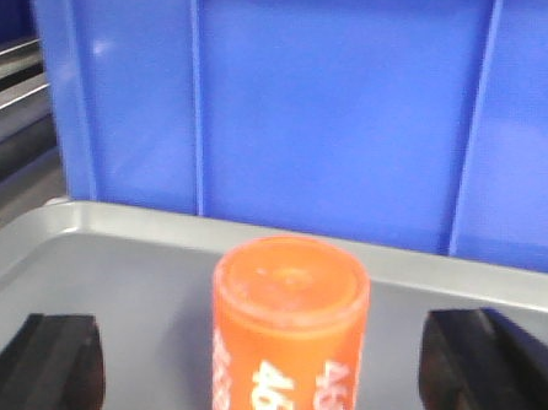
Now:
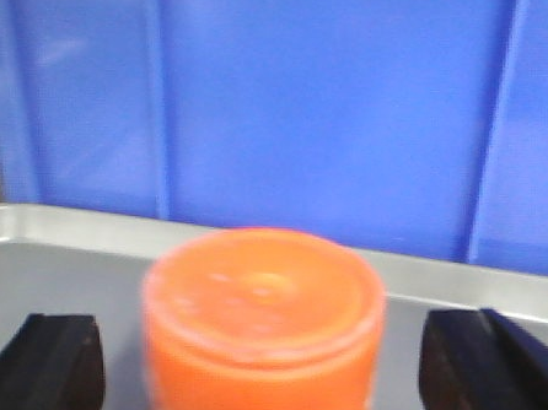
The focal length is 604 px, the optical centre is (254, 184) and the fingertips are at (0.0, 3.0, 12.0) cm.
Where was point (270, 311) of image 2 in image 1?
[295, 294]
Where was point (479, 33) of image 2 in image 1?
[456, 68]
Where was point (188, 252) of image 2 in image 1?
[240, 253]
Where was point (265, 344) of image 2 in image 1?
[293, 315]
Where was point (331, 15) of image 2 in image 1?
[336, 55]
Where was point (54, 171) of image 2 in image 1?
[111, 173]
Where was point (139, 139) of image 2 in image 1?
[181, 149]
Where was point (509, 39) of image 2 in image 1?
[480, 73]
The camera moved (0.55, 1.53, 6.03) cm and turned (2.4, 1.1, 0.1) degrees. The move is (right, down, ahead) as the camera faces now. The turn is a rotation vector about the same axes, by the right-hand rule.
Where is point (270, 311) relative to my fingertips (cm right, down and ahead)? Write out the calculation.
Match in image 1: (295, 294)
Lens distortion: small
With the camera's turn undone = (295, 294) rotated by (-2.4, -1.1, -0.1) degrees = (284, 320)
Shift in x = 284 − 270 = 14 px
Pixels from centre = 284 − 254 = 30 px
Depth = (focal length × move right − pixels from centre × move ahead) / shift = (604 × 0.55 − 30 × 6.03) / 14 = (332.2 − 180.9) / 14 = 151.3 / 14 = 10.8 cm
Right of the camera = (x − centre x) × depth / focal length = (270 − 254) × 10.8 / 604 = 0.3 cm
Down from the camera = (y − centre y) × depth / focal length = (311 − 184) × 10.8 / 604 = 2.3 cm
From the fingertips = (right, down, depth) − fingertips = (0.3, 2.3, 10.8) − (0.0, 3.0, 12.0) = (0.3, -0.7, -1.2) cm
Between the fingers? maybe
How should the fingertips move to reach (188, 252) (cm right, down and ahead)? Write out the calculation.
Match in image 1: (240, 253)
Lens distortion: small
With the camera's turn undone = (240, 253) rotated by (-2.4, -1.1, -0.1) degrees = (228, 279)
Shift in x = 228 − 188 = 40 px
Pixels from centre = 228 − 254 = -26 px
Depth = (focal length × move right − pixels from centre × move ahead) / shift = (604 × 0.55 − (-26) × 6.03) / 40 = (332.2 − (-156.78)) / 40 = 488.98 / 40 = 12.2 cm
Right of the camera = (x − centre x) × depth / focal length = (188 − 254) × 12.2 / 604 = -1.3 cm
Down from the camera = (y − centre y) × depth / focal length = (252 − 184) × 12.2 / 604 = 1.4 cm
From the fingertips = (right, down, depth) − fingertips = (-1.3, 1.4, 12.2) − (0.0, 3.0, 12.0) = (-1.3, -1.6, 0.2) cm
Between the fingers? maybe
